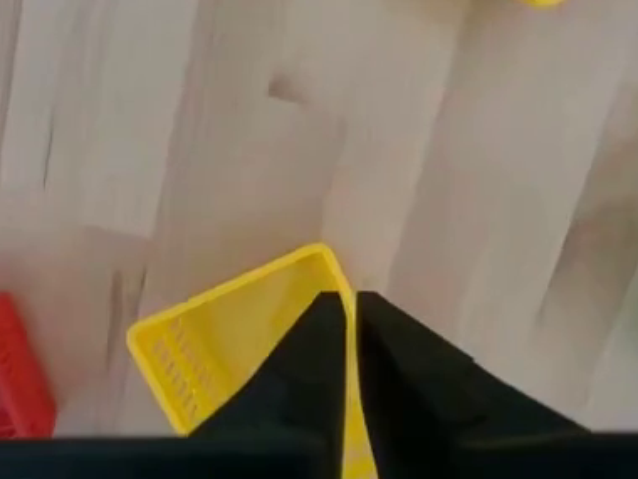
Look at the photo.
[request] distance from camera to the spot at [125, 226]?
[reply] Looks like 31.6 centimeters.
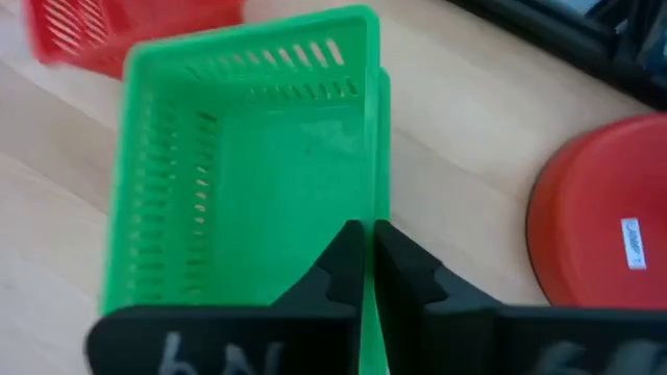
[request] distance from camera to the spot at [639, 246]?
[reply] Looks like 18.2 centimeters.
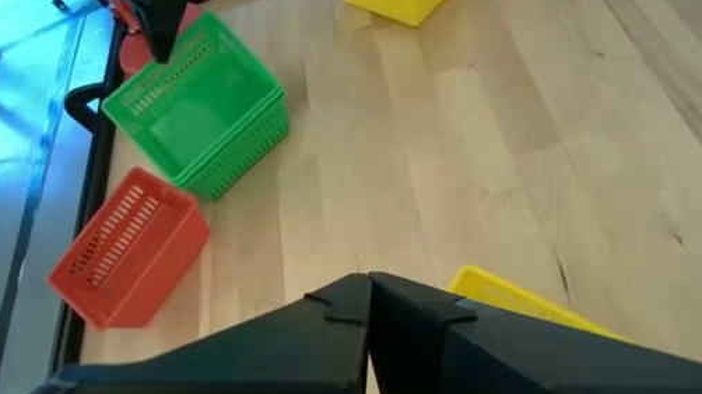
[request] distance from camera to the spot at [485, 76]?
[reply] Looks like 49.6 centimeters.
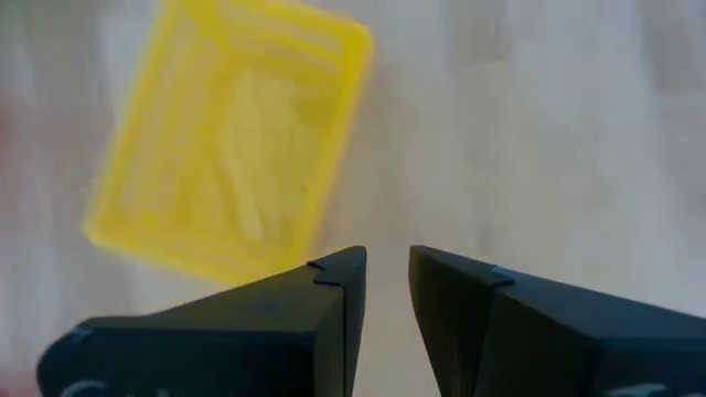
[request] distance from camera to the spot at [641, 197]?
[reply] Looks like 25.0 centimeters.
